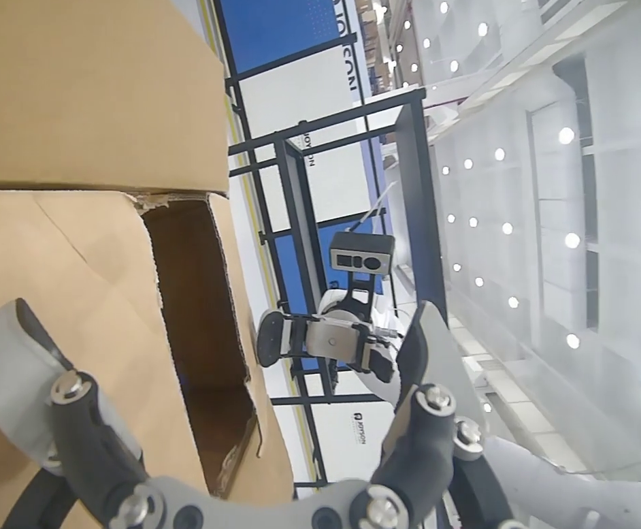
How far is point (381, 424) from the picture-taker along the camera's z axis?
10.671ft

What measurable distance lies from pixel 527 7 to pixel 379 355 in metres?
5.19

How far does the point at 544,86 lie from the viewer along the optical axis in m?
4.46

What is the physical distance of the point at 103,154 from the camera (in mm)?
145

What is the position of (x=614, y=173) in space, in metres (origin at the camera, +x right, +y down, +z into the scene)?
(3.120, -0.968, 3.904)

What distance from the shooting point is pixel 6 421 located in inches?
2.36

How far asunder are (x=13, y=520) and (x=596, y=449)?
230.58 inches

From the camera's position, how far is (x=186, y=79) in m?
0.23

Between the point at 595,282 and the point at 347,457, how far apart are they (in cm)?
365.4

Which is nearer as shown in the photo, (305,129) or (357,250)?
(357,250)

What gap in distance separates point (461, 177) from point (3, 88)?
6202 mm

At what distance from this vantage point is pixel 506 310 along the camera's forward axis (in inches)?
217.33

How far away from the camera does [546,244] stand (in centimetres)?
483.0

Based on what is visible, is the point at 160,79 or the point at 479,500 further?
the point at 160,79

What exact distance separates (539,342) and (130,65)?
20.257 feet

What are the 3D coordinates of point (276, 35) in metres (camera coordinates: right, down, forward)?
(-0.362, -1.910, 2.793)

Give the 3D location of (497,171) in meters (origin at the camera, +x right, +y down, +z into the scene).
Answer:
(2.548, -1.332, 5.267)

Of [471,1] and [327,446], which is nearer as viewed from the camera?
[327,446]

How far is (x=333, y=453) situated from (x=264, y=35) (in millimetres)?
4043

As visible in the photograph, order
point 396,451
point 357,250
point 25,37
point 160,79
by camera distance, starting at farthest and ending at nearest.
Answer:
point 357,250, point 160,79, point 25,37, point 396,451

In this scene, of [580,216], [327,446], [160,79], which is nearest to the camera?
[160,79]

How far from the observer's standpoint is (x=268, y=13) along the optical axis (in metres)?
2.76

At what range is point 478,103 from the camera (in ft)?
16.15
